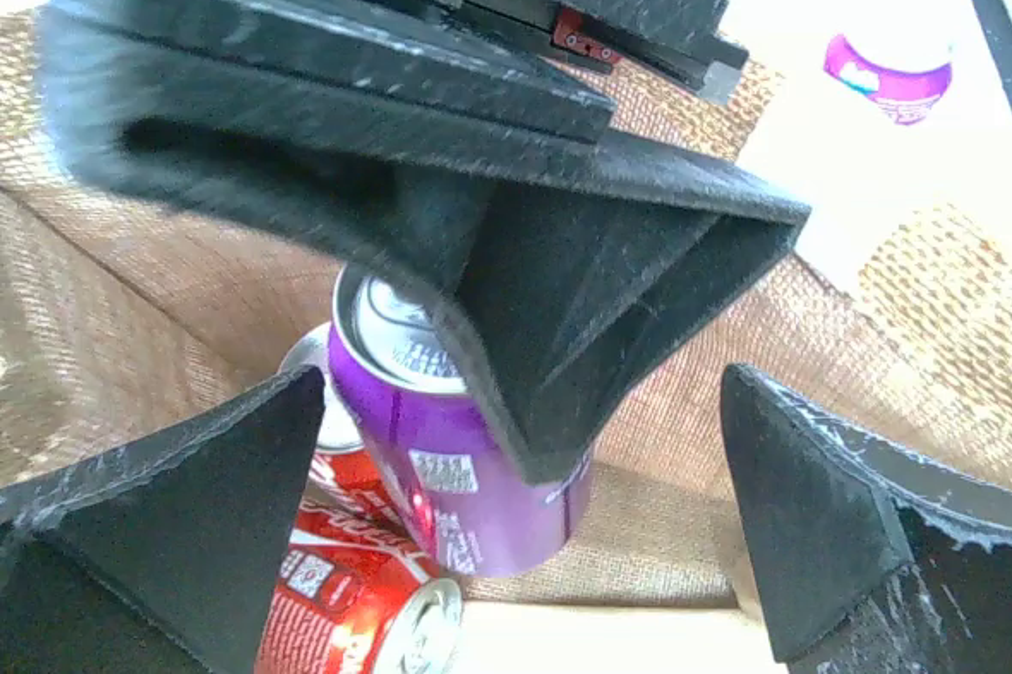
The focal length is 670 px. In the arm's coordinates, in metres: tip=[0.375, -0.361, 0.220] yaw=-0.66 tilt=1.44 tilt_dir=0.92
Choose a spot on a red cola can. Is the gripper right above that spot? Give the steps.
Red cola can: pixel (364, 604)
Spot straight below the gripper: (520, 380)
Gap right in the image ≈ -0.068 m
Gap up in the image ≈ -0.029 m
Image right, in the arm's axes = (cos(yaw), sin(yaw)) = (cos(-0.66), sin(-0.66)) = (0.790, -0.613)
Image up, in the arm's axes = (-sin(yaw), cos(yaw)) = (0.613, 0.790)
Move = gap right × image right + gap up × image up = -0.068 × (0.790, -0.613) + (-0.029) × (0.613, 0.790) = (-0.071, 0.019) m
Goal = tip + move = (0.375, -0.361) + (-0.071, 0.019) = (0.304, -0.342) m
Length of the move = √((-0.071)² + 0.019²) = 0.073 m
Lined up (within 0.02 m)? 0.073 ≥ 0.02, so no
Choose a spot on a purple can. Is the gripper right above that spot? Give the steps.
Purple can: pixel (486, 523)
Spot straight below the gripper: (520, 380)
Gap right in the image ≈ -0.013 m
Gap up in the image ≈ -0.023 m
Image right, in the arm's axes = (cos(yaw), sin(yaw)) = (cos(-0.66), sin(-0.66)) = (0.790, -0.613)
Image up, in the arm's axes = (-sin(yaw), cos(yaw)) = (0.613, 0.790)
Move = gap right × image right + gap up × image up = -0.013 × (0.790, -0.613) + (-0.023) × (0.613, 0.790) = (-0.024, -0.010) m
Goal = tip + move = (0.375, -0.361) + (-0.024, -0.010) = (0.351, -0.371) m
Length of the move = √((-0.024)² + (-0.010)²) = 0.026 m
Lined up (within 0.02 m)? 0.026 ≥ 0.02, so no
